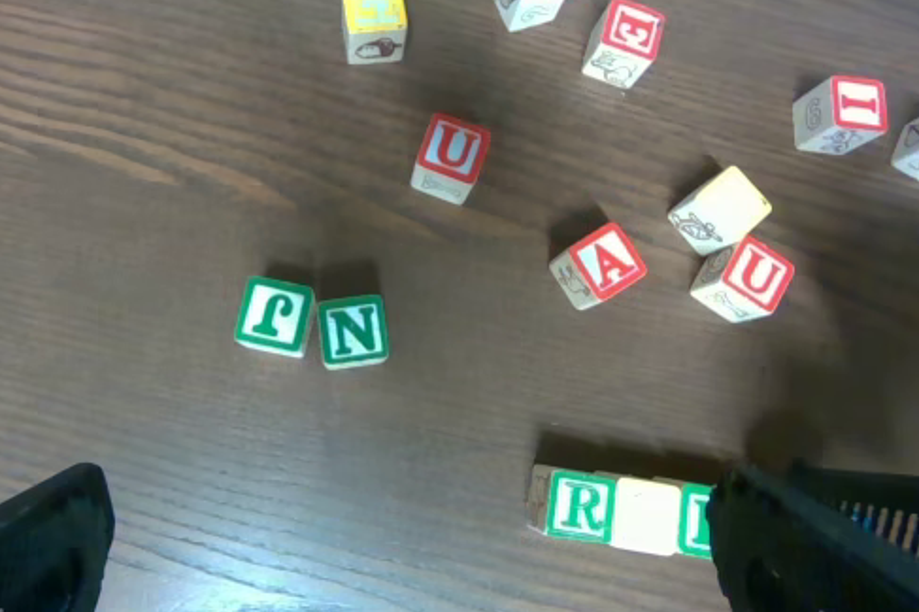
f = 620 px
How wide is the green-faced cube seen at (276, 305), so I know how far to open the claw (centimeters)? Answer: That'd be about 3.0 centimeters.
From this vantage point, how far off is the green-edged cube seen at (691, 490) (centimeters)? Answer: Roughly 27.3 centimeters from the viewpoint.
